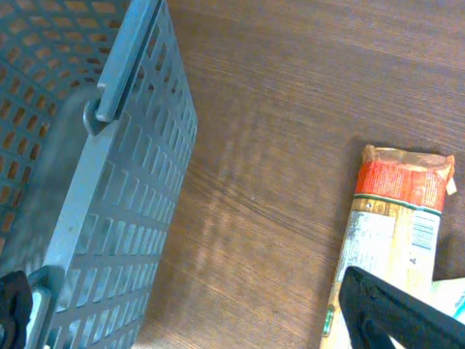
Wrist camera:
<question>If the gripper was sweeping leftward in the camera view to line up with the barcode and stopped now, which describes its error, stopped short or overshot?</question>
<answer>overshot</answer>
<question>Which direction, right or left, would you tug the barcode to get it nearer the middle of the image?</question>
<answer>left</answer>
